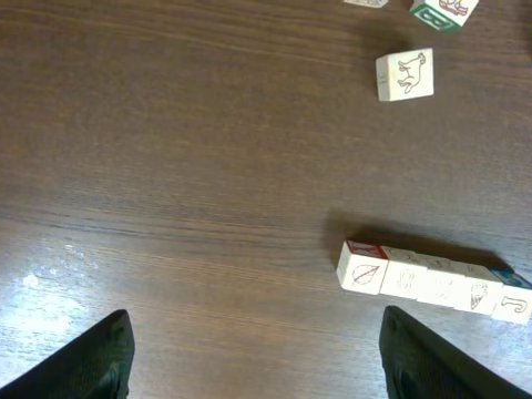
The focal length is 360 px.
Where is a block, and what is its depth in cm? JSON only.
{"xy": [439, 20], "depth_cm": 23.7}
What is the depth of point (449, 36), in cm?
25.9
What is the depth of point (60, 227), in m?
0.32
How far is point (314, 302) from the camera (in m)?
0.32
